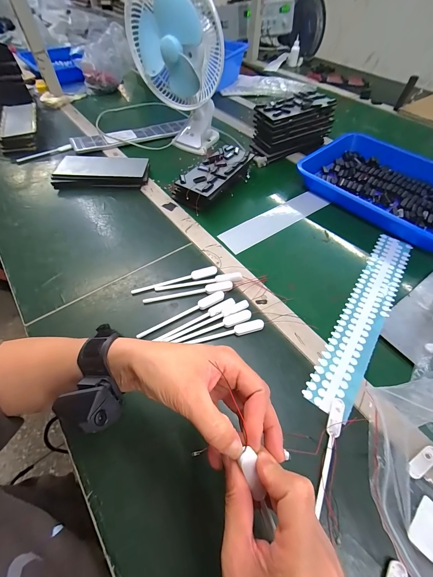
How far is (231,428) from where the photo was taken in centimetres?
18.3

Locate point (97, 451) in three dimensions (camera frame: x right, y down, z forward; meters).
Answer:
(-0.136, 0.186, 0.283)

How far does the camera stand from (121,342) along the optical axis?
0.765ft

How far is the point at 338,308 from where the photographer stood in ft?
1.315

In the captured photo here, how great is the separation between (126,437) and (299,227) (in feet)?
1.520

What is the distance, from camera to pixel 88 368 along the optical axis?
236mm

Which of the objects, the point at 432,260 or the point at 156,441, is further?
the point at 432,260

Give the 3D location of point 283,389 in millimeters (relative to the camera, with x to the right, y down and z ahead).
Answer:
(88, 133, 328)

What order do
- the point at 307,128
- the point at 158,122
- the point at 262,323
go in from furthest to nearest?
the point at 158,122 > the point at 307,128 > the point at 262,323

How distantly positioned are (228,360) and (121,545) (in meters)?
0.213

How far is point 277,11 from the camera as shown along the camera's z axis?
1176 millimetres

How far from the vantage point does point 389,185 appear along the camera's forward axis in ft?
1.871

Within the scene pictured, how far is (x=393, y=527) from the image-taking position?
0.231 m

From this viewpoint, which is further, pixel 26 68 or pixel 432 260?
pixel 26 68

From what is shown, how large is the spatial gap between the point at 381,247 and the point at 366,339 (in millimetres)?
217

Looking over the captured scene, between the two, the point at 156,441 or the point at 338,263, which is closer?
the point at 156,441

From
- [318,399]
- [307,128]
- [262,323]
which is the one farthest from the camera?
[307,128]

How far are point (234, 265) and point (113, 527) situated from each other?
1.184ft

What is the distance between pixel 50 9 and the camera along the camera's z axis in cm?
151.0

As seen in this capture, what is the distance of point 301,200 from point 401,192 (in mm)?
220

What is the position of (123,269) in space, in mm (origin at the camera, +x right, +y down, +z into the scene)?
(-161, -33, 433)

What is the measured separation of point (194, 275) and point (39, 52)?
2.942 feet

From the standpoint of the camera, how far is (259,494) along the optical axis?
0.192 metres
